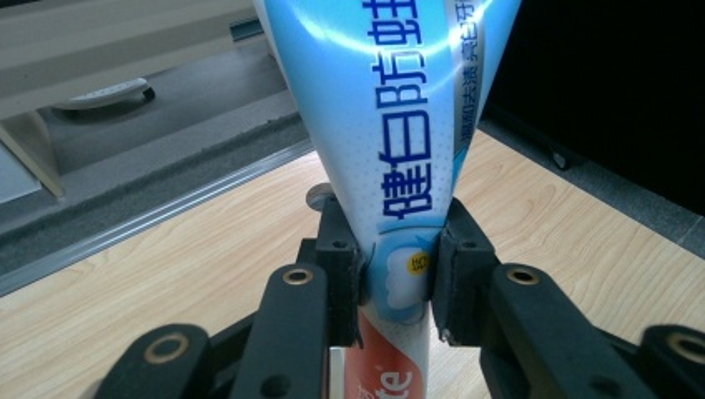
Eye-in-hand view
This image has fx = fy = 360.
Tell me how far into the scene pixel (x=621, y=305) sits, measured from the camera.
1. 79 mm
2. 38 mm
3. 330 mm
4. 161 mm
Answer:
3
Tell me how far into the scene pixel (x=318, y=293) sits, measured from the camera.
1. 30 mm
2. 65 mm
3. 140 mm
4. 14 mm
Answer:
2
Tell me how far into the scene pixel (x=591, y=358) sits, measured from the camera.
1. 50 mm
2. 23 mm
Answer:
1
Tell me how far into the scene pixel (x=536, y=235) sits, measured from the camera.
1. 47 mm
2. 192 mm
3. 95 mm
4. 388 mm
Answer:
4
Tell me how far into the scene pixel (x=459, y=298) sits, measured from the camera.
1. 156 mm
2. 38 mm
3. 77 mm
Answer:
3
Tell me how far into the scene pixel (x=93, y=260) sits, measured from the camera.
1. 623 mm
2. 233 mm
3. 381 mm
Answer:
3
